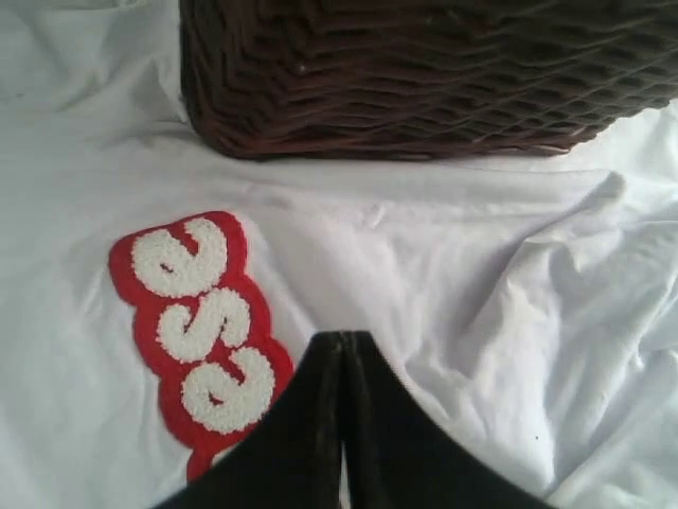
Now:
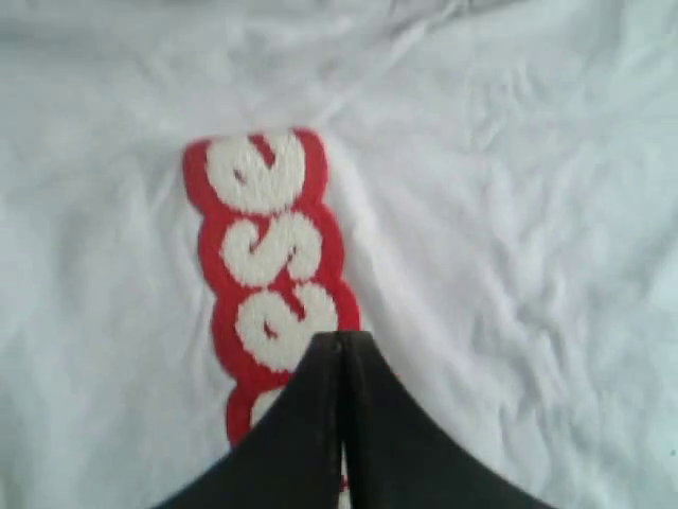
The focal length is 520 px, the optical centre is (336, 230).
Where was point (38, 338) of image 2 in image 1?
out of view
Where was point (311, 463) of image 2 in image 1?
on the gripper
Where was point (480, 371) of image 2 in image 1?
hidden
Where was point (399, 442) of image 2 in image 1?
on the gripper
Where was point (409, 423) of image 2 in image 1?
on the gripper
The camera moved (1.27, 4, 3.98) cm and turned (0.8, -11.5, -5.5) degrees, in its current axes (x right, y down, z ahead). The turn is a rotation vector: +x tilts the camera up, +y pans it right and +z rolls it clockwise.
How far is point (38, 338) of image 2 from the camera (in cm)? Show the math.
Match in image 1: out of view, so can't triangulate
Depth by eye ≈ 22.1 cm
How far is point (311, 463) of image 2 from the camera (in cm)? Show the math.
Match in image 1: it moves with the camera, so can't triangulate
Depth by eye ≈ 6.8 cm
